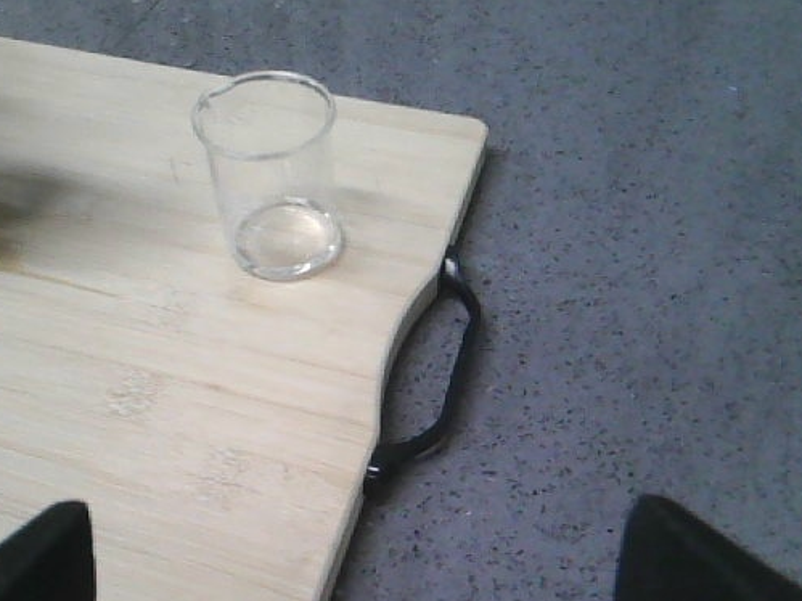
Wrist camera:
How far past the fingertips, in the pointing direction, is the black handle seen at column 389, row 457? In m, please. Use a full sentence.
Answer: The approach-axis offset between the TCP and the black handle seen at column 389, row 457 is 0.125 m.
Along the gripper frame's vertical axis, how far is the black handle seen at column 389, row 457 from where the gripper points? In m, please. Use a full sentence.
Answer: The TCP, moving up or down in the tool frame to center on the black handle seen at column 389, row 457, needs to go 0.053 m down.
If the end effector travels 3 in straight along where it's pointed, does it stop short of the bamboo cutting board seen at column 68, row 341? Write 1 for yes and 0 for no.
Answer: 1
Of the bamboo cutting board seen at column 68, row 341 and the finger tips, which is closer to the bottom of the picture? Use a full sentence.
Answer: The finger tips are nearer the bottom of the picture than the bamboo cutting board seen at column 68, row 341.
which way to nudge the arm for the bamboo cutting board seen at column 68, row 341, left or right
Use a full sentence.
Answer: To grasp the bamboo cutting board seen at column 68, row 341, the jaws have to slide left.
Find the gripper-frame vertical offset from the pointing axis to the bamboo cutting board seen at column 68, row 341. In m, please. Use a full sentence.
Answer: For the arm to point straight at the bamboo cutting board seen at column 68, row 341, its up/down shift in the gripper's own frame is 0.028 m down.
